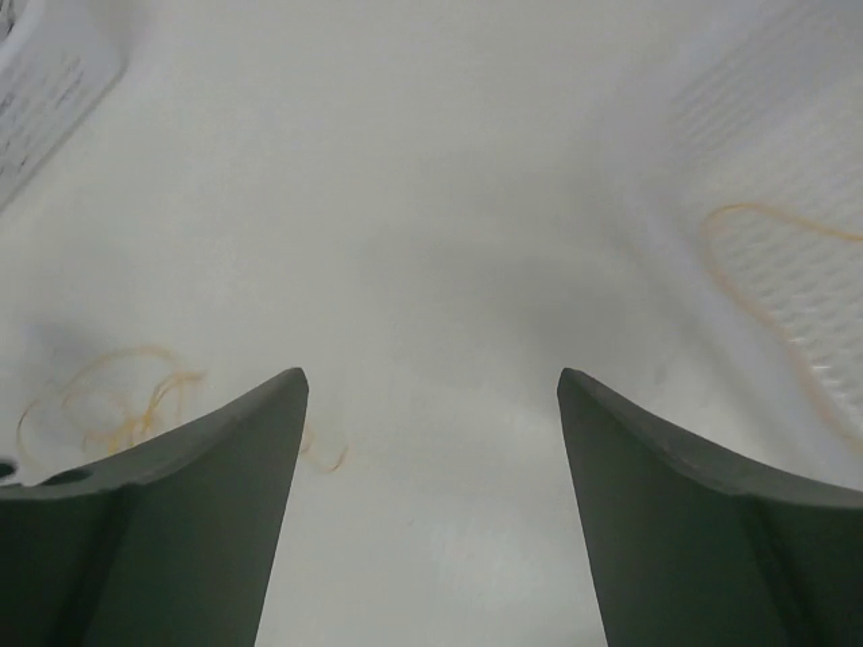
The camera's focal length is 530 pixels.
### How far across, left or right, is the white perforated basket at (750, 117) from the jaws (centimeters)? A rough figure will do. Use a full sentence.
Centering the tool tip on the white perforated basket at (750, 117) calls for a sideways translation of 19 cm to the right.

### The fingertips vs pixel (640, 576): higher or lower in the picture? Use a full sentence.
The fingertips are higher in the picture.

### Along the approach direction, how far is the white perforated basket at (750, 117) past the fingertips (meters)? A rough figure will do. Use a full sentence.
Looking down the gripper's axis, the fingertips are behind the white perforated basket at (750, 117) by 0.22 m.

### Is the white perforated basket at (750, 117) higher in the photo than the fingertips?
Yes.

